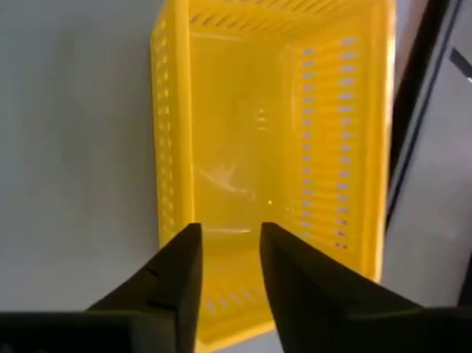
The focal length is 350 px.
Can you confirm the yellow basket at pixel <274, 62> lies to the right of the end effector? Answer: yes
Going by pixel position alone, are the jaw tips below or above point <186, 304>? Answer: above
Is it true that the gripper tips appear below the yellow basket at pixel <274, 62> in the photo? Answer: yes
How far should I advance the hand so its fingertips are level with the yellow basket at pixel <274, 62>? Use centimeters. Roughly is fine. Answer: approximately 14 centimetres
